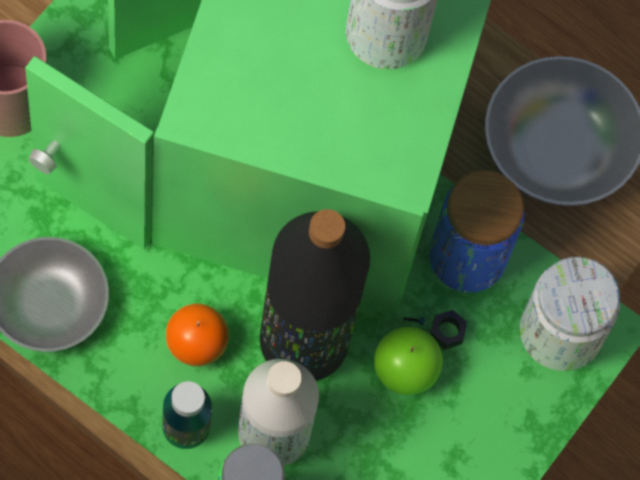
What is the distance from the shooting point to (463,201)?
7.644 ft

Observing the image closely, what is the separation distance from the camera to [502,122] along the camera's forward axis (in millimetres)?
2499

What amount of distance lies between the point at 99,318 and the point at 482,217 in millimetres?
380

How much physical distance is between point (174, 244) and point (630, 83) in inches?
39.64

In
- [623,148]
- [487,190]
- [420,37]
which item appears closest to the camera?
[420,37]

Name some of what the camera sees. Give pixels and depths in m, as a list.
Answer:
- nut (455, 321): 2.428 m

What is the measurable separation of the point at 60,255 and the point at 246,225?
208mm

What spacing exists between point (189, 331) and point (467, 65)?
0.375 m

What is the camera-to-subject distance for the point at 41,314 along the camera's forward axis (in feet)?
7.899

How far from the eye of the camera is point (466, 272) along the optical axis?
2394 millimetres

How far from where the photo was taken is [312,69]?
2.226 meters

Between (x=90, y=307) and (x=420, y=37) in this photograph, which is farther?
(x=90, y=307)

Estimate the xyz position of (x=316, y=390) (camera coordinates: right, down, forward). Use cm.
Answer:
(-0.3, 13.8, 227.2)

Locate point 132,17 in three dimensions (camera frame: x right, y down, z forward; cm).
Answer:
(-18.4, -21.9, 243.9)

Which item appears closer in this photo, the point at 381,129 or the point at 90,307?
the point at 381,129

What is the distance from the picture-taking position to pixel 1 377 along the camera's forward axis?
304.5cm

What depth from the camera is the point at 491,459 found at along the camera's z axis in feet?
7.848

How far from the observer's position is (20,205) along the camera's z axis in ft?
8.039
